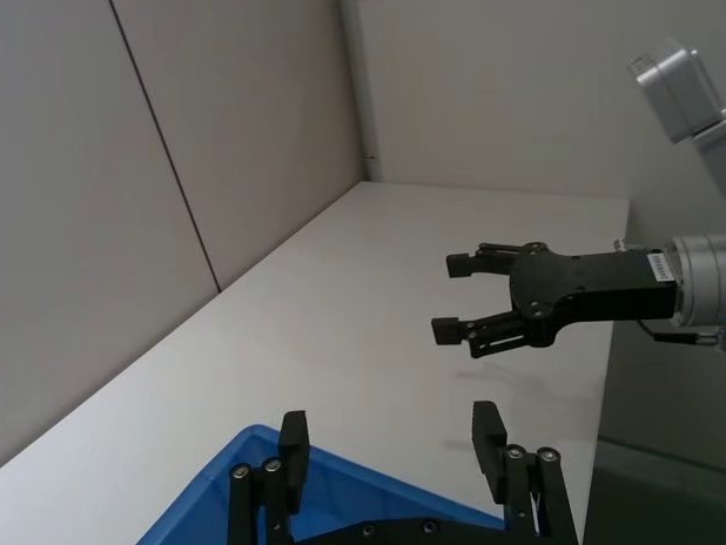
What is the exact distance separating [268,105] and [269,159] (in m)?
0.08

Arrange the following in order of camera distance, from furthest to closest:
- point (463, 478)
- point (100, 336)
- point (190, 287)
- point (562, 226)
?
point (562, 226), point (190, 287), point (100, 336), point (463, 478)

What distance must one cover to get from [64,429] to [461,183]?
0.69 metres

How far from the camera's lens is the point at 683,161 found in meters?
0.66

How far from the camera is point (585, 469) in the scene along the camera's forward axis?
1.179 feet

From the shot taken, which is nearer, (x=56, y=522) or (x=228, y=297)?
(x=56, y=522)

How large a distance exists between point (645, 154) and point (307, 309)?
54.2cm

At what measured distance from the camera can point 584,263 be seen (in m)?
0.32

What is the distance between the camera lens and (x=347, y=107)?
0.89m

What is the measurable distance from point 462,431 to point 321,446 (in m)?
0.13

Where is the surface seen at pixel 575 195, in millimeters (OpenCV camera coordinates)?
(348, -126, 755)

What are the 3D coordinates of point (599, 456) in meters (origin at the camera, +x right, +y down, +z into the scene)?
(0.513, 0.399, 0.997)

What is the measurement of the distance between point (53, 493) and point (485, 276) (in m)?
0.51

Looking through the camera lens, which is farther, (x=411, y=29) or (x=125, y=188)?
(x=411, y=29)

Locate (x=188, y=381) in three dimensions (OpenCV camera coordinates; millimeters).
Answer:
(-193, 120, 512)

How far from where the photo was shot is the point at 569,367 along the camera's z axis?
449mm

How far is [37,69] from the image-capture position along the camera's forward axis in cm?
42.8

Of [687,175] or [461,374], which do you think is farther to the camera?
[687,175]

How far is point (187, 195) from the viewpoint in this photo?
23.59 inches

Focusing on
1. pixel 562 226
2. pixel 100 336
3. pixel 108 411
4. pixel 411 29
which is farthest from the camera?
pixel 411 29

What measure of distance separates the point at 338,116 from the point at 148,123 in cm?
40.7

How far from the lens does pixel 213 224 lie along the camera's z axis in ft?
2.12

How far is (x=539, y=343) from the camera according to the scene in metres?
0.30
